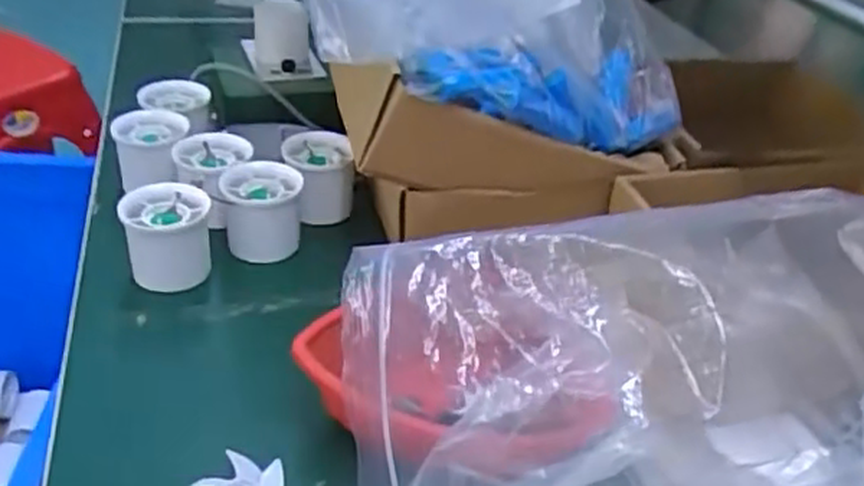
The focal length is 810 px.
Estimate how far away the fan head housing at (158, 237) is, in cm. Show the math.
Endpoints: (163, 182), (163, 293)
Physical span ≈ 7.5 cm
Apparent span = 293 - 182 = 111 px
Distance from the camera = focal length · physical span / apparent span = 810 · 7.5 / 111 = 54.7 cm
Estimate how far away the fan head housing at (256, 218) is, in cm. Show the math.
Endpoints: (261, 160), (261, 263)
Physical span ≈ 7.3 cm
Apparent span = 263 - 160 = 103 px
Distance from the camera = focal length · physical span / apparent span = 810 · 7.3 / 103 = 57.4 cm
